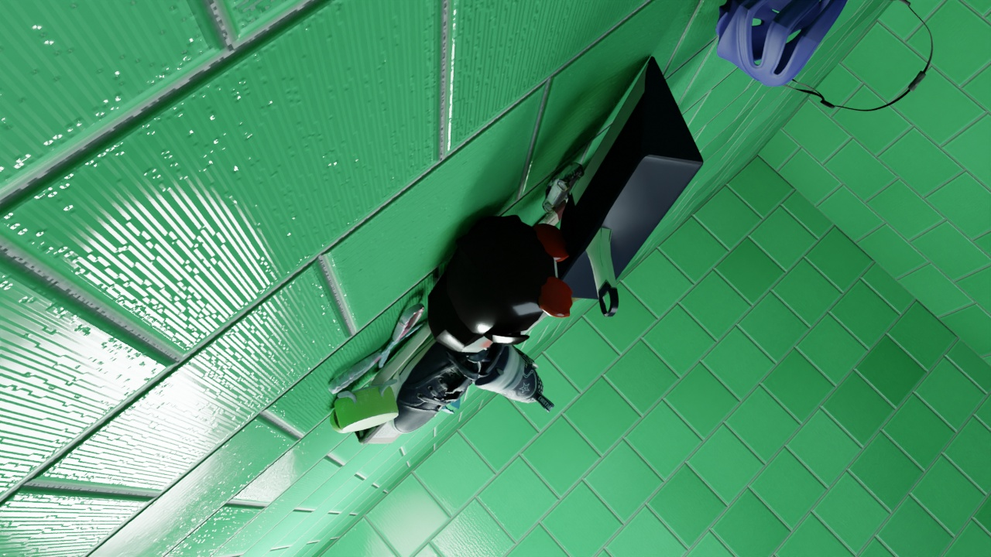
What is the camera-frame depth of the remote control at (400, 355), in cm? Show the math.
Opposite edges: (428, 324), (371, 385)
Real size parallel to the image plane ≈ 11.6 cm
Size in the image = √((428 - 371)² + (385 - 324)²) = 83 px
Focal length ≈ 710 px
Depth = focal length · real size / size in the image = 710 · 11.6 / 83 = 99.2 cm
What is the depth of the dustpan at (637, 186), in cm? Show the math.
Opposite edges: (677, 104), (570, 288)
Real size parallel to the image plane ≈ 23.4 cm
Size in the image = √((677 - 570)² + (288 - 104)²) = 213 px
Depth = focal length · real size / size in the image = 710 · 23.4 / 213 = 78.0 cm
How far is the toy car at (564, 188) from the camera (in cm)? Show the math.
Opposite edges: (575, 163), (547, 213)
Real size parallel to the image plane ≈ 7.2 cm
Size in the image = √((575 - 547)² + (213 - 163)²) = 57 px
Depth = focal length · real size / size in the image = 710 · 7.2 / 57 = 89.7 cm
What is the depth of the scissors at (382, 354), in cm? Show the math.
Opposite edges: (334, 394), (424, 307)
Real size parallel to the image plane ≈ 15.9 cm
Size in the image = √((424 - 334)² + (394 - 307)²) = 125 px
Depth = focal length · real size / size in the image = 710 · 15.9 / 125 = 90.3 cm
